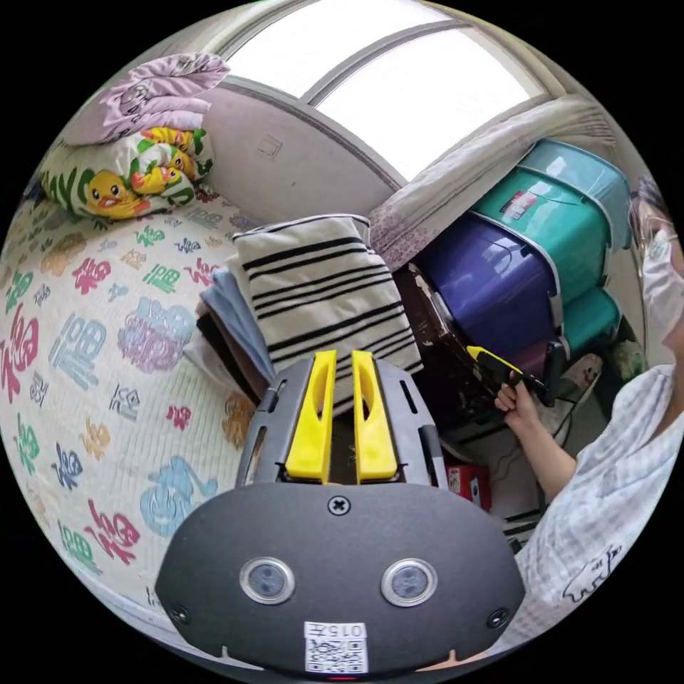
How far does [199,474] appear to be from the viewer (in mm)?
254

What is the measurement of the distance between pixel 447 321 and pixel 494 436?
0.738 meters

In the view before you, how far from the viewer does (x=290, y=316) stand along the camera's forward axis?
31.4 cm

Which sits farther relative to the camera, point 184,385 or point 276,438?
point 184,385

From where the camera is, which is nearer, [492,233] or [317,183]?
[492,233]

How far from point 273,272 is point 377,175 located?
2.524 ft

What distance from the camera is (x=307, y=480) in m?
0.060

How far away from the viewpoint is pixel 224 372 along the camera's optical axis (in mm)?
361

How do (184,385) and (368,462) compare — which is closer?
(368,462)

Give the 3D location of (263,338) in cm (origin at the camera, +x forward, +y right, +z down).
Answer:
(31.0, -13.1, -1.5)

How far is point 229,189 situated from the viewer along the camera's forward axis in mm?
690

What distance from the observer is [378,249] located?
75.5cm

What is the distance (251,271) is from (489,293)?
1.901 feet

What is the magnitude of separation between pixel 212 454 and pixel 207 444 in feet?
0.067

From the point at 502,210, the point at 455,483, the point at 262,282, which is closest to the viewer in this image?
the point at 262,282

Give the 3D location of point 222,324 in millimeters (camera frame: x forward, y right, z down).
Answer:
(319, -219, -43)

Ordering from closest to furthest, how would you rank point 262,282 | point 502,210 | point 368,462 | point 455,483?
point 368,462 → point 262,282 → point 502,210 → point 455,483

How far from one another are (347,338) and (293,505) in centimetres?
31.0

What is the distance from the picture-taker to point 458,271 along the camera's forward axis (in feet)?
1.919

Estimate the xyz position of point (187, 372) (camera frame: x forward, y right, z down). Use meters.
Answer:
(0.330, -0.319, 0.050)

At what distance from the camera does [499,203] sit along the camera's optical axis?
46.4cm

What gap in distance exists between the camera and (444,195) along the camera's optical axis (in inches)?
21.96

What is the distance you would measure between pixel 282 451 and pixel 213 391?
0.377 meters
